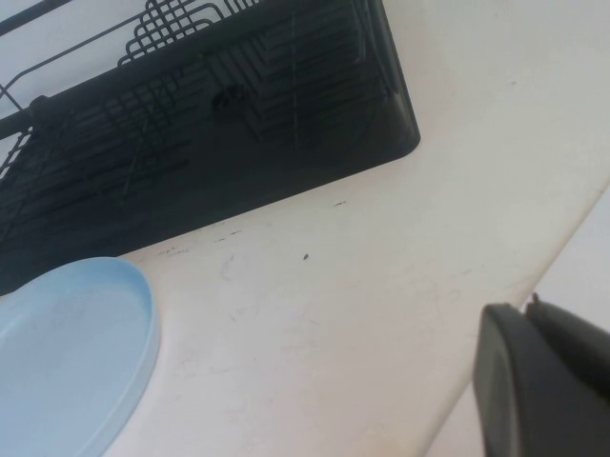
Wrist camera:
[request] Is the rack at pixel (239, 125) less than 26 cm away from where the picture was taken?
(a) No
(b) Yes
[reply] a
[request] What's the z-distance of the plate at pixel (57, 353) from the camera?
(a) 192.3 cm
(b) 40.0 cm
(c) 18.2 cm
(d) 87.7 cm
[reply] b
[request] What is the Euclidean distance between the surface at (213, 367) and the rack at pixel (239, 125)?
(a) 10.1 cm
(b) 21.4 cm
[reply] b
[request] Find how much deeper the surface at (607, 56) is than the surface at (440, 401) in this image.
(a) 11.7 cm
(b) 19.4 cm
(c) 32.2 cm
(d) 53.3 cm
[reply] a
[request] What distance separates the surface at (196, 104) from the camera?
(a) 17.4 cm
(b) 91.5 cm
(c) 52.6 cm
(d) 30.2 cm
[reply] c
